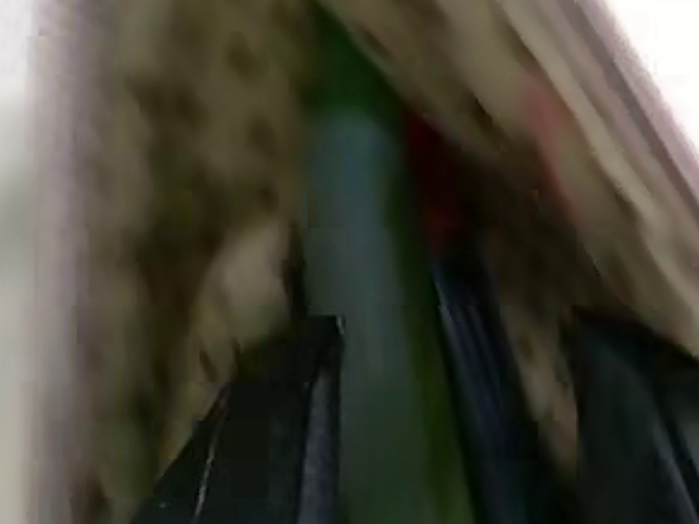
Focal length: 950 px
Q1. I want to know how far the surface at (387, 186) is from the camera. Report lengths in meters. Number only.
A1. 0.112

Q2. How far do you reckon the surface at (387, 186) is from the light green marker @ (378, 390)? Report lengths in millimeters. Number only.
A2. 24

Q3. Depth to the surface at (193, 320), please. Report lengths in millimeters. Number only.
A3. 106

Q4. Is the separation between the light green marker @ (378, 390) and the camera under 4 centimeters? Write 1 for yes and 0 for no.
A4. 0

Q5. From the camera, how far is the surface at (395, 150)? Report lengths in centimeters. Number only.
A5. 11.2

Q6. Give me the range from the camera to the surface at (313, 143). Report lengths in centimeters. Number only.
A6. 11.2

